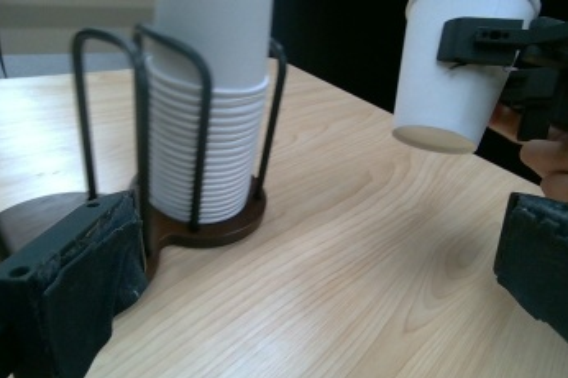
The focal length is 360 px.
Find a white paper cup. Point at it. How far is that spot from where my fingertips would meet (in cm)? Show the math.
Where the fingertips would meet: pixel (312, 221), depth ≈ 11.4 cm
White paper cup: pixel (447, 94), depth ≈ 20.6 cm
Ahead = object depth − fingertip depth = 20.6 − 11.4 = 9.2 cm
Right of the fingertips ≈ 8.6 cm
Down from the fingertips ≈ -6.7 cm
Distance = √(ahead² + right² + down²) = √(9.2² + 8.6² + (-6.7)²) = 14.3 cm
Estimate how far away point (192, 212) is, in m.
0.238
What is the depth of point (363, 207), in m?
0.333
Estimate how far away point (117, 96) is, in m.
0.418
